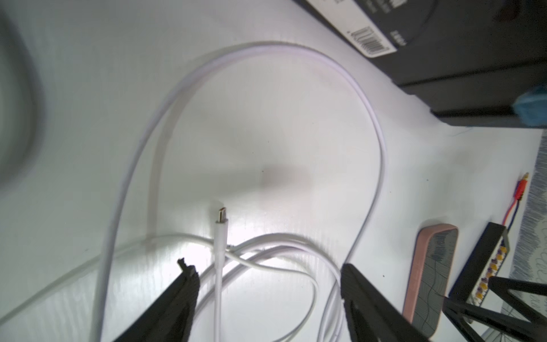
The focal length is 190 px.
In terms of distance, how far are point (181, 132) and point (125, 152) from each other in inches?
1.02

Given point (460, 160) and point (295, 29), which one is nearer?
point (295, 29)

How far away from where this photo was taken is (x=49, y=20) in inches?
2.86

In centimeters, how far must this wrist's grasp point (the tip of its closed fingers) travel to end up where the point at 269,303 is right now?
5.5

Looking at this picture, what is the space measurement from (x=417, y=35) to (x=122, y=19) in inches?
5.49

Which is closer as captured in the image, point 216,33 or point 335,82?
point 216,33

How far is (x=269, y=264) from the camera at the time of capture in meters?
0.128

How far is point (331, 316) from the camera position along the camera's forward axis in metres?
0.161

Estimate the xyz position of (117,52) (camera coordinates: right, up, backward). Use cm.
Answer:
(-6.6, 4.6, -8.2)

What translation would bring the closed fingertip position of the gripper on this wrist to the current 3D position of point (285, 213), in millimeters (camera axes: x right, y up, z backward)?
(9, 22, -33)

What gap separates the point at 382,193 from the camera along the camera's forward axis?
169 mm

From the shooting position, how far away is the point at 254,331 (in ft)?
0.435

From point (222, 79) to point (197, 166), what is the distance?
0.045m

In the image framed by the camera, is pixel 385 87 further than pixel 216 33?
Yes

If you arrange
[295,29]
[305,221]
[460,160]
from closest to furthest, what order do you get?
[295,29] < [305,221] < [460,160]

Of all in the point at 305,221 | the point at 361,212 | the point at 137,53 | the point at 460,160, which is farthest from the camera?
the point at 460,160

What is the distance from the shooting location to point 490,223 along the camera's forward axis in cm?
30.0

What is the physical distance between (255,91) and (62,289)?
127mm

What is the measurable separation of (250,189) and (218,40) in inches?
3.02

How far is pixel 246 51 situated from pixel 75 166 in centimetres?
9.4

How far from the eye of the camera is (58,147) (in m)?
0.078

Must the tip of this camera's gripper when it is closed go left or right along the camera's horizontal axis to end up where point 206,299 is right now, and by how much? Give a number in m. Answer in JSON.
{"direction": "left", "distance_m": 0.039}

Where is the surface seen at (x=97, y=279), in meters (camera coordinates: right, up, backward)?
(-0.082, -0.050, -0.091)

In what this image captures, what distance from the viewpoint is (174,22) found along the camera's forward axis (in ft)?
0.291

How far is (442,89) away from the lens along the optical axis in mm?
137

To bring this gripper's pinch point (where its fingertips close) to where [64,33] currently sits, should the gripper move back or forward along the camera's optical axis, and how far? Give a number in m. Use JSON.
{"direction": "back", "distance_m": 0.021}

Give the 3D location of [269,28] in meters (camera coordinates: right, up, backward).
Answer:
(-0.001, 0.073, -0.107)
